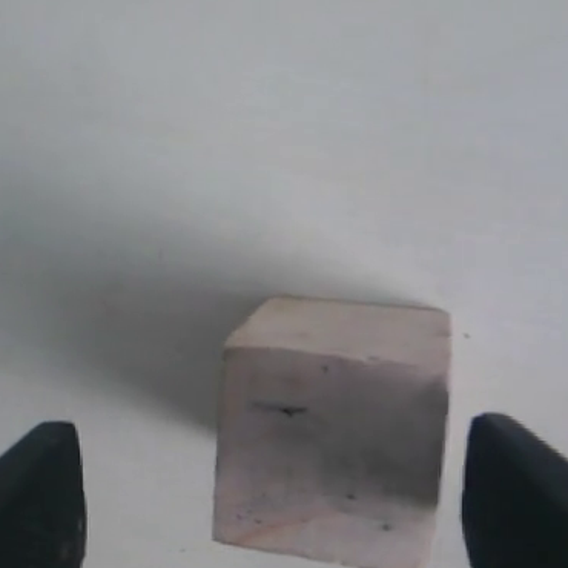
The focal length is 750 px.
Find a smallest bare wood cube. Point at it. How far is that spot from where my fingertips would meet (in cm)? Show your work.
Where the fingertips would meet: pixel (274, 476), depth ≈ 12.0 cm
Smallest bare wood cube: pixel (333, 407), depth ≈ 12.6 cm
Ahead = object depth - fingertip depth = 12.6 - 12.0 = 0.6 cm
Right of the fingertips ≈ 1.0 cm
Down from the fingertips ≈ -1.0 cm
Total distance = √(ahead² + right² + down²) = √(0.6² + 1.0² + (-1.0)²) = 1.5 cm
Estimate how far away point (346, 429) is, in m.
0.126
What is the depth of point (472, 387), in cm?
16.2
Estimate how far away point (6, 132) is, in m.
0.177
